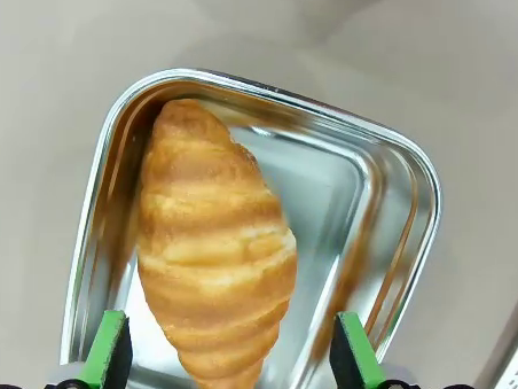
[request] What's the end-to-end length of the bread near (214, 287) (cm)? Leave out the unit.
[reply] 11
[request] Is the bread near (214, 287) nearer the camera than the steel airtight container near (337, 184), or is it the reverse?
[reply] bread
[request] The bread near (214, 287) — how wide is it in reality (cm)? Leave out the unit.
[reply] 7
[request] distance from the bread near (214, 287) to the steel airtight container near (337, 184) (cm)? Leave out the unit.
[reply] 8
